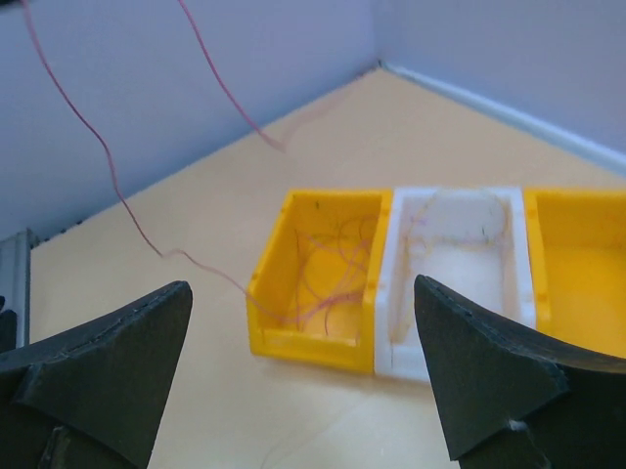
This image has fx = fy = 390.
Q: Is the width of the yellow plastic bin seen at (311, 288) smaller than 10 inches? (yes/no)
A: Yes.
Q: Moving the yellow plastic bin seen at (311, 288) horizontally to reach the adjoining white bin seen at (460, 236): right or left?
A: Right.
